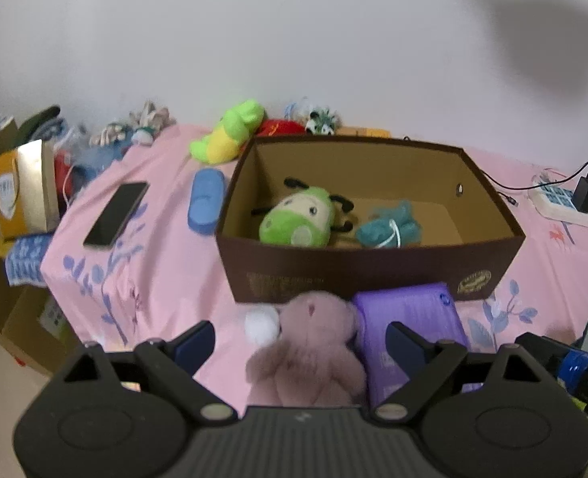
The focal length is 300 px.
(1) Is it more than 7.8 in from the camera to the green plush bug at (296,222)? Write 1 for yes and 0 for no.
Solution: 1
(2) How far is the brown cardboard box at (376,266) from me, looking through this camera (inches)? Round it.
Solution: About 10 in
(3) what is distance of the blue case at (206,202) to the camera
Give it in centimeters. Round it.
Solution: About 45 cm
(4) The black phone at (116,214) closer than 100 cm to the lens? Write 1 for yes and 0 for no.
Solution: 1
